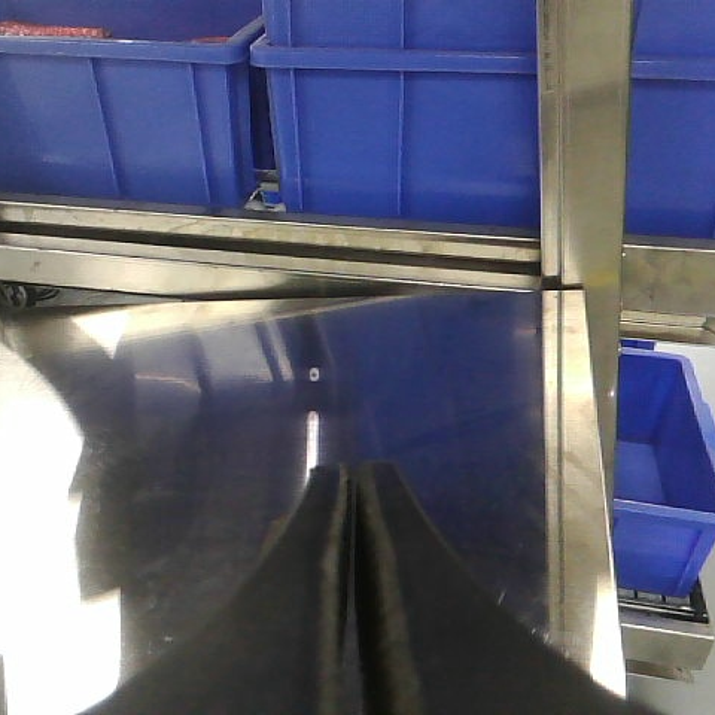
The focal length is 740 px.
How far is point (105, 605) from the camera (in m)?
0.422
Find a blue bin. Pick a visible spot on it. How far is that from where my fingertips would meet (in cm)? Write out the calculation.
Where the fingertips would meet: pixel (350, 516), depth ≈ 12.0 cm
Blue bin: pixel (681, 469), depth ≈ 112.3 cm
Forward = object depth - fingertip depth = 112.3 - 12.0 = 100.3 cm
Right of the fingertips ≈ 50.1 cm
Down from the fingertips ≈ 17.7 cm
Straight-line distance = √(forward² + right² + down²) = √(100.3² + 50.1² + 17.7²) = 113.5 cm
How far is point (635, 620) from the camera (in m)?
0.996
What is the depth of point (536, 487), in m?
0.450
